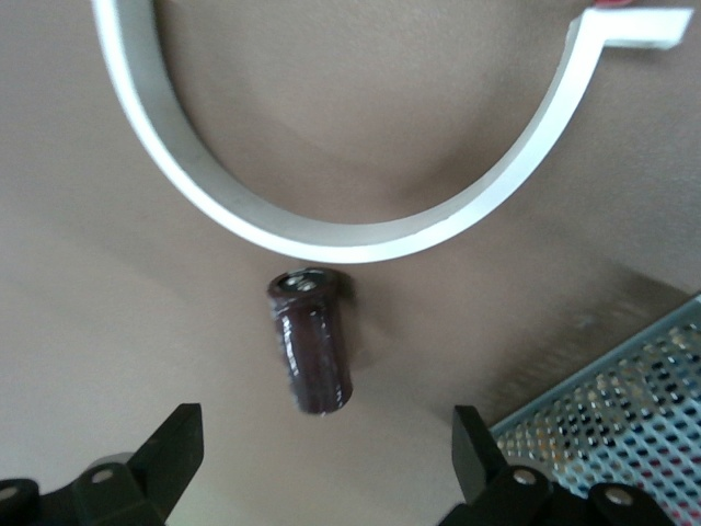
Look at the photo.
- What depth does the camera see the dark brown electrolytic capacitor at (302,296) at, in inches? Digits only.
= 6.9
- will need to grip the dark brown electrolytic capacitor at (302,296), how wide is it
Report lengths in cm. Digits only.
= 2.8
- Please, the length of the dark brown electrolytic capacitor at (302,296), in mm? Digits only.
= 66
